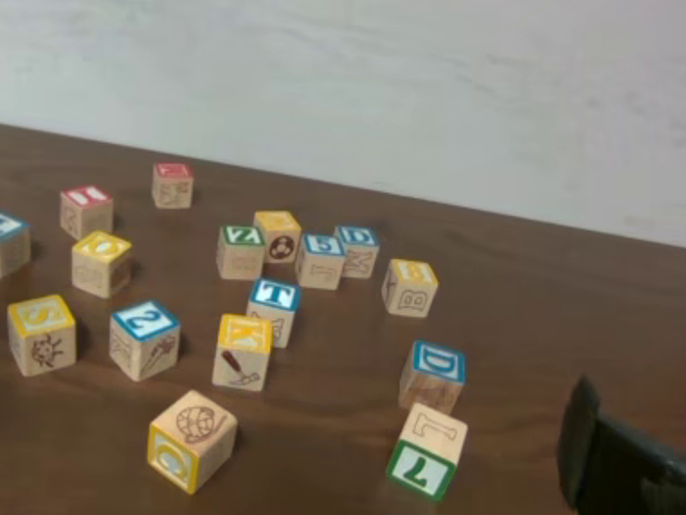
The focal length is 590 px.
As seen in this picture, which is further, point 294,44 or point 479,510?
point 294,44

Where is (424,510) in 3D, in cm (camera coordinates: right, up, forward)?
(3.9, -12.7, 29.9)

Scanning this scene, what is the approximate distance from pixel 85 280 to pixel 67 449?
13.3 centimetres

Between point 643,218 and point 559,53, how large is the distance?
0.214 m

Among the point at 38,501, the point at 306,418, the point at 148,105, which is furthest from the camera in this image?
the point at 148,105

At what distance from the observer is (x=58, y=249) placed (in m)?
0.409

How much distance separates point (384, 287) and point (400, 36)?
0.252 metres

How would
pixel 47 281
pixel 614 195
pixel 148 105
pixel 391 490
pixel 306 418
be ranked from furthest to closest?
1. pixel 614 195
2. pixel 148 105
3. pixel 47 281
4. pixel 306 418
5. pixel 391 490

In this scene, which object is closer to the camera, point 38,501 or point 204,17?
point 38,501

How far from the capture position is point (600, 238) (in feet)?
2.168

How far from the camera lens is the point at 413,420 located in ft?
1.006

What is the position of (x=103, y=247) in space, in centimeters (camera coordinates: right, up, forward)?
(-15.9, 0.7, 37.1)

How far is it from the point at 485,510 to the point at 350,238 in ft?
0.722

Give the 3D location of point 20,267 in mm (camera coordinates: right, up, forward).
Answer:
(-224, -7, 379)

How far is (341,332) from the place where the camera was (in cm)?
40.8

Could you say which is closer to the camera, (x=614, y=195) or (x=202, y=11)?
(x=202, y=11)

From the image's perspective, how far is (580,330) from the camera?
49.1 centimetres

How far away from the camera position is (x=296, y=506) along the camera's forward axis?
28.0 centimetres

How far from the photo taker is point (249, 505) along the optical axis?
0.273 metres

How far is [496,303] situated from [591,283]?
0.124 metres

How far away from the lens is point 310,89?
1.896 ft

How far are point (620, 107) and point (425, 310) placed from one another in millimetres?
323

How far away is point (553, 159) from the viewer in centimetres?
63.1
